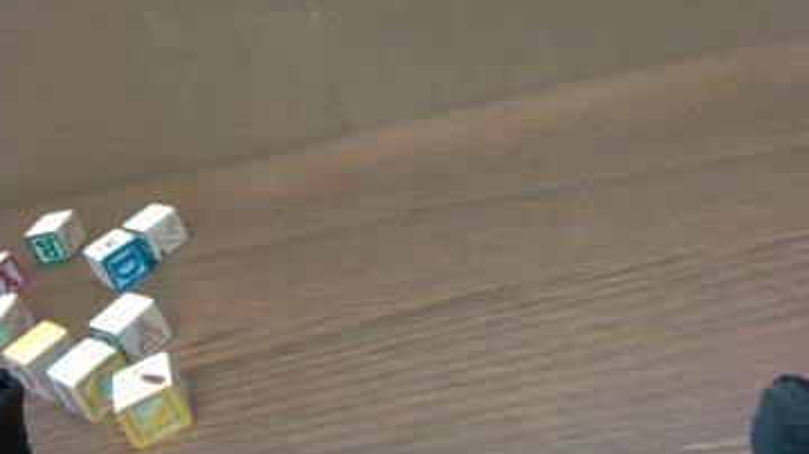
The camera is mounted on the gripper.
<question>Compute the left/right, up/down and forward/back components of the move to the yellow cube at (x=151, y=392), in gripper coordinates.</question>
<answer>Left by 13.0 centimeters; down by 19.4 centimeters; forward by 20.7 centimeters.</answer>
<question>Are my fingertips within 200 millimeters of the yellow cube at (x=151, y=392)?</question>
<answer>No</answer>
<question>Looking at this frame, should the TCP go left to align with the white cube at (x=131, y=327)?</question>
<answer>Yes</answer>
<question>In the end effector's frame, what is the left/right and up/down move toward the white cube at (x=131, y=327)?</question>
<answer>Left by 16.5 centimeters; down by 20.6 centimeters.</answer>
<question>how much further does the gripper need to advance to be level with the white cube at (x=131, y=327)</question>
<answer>Roughly 27.2 centimeters.</answer>
